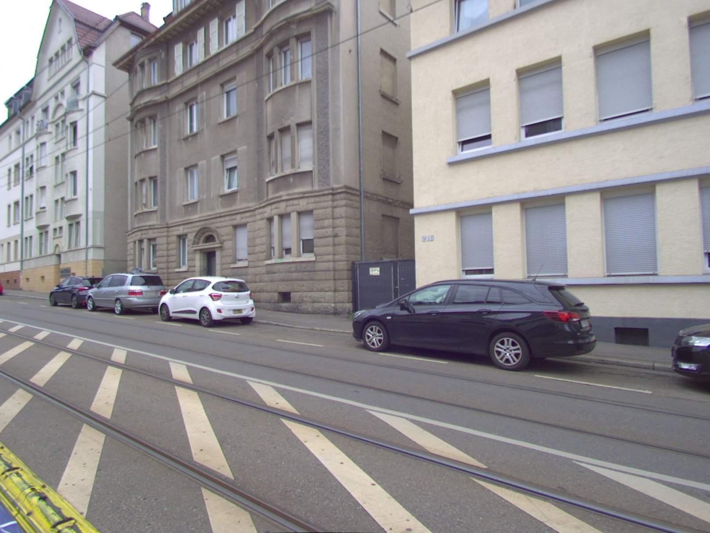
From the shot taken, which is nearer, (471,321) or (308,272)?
(471,321)

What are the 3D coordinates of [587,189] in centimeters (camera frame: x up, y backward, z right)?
(167, -1038, 521)

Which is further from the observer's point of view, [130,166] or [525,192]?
[130,166]

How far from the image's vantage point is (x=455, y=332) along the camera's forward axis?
26.4ft

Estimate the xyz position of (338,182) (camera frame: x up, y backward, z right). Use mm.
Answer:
(2790, -15207, -575)

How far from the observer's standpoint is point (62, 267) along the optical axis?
94.2ft

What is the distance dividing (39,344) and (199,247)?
11845mm

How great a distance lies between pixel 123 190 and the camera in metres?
28.7

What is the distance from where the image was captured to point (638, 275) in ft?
31.9

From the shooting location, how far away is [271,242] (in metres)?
17.2

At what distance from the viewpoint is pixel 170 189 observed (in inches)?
863

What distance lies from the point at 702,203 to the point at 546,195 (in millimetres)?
2918

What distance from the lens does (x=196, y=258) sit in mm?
20347

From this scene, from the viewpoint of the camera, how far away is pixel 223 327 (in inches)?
490

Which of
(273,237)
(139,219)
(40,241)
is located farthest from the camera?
(40,241)

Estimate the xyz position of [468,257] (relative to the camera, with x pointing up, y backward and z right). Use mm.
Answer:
(245, -12225, 3042)

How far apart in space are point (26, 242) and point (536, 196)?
38.9 m

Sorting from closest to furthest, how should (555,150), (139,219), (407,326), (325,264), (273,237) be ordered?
1. (407,326)
2. (555,150)
3. (325,264)
4. (273,237)
5. (139,219)

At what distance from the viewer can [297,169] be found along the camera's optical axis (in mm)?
16030

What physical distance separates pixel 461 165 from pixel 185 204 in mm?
14363

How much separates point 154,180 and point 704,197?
901 inches

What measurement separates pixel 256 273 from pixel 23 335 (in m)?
8.68

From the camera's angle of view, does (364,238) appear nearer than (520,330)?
No
